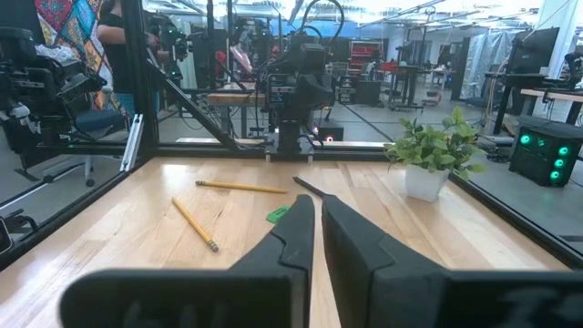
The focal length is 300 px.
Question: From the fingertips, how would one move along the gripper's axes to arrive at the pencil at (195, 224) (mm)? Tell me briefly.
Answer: 156 mm left, 192 mm down and 290 mm forward in the hand's frame.

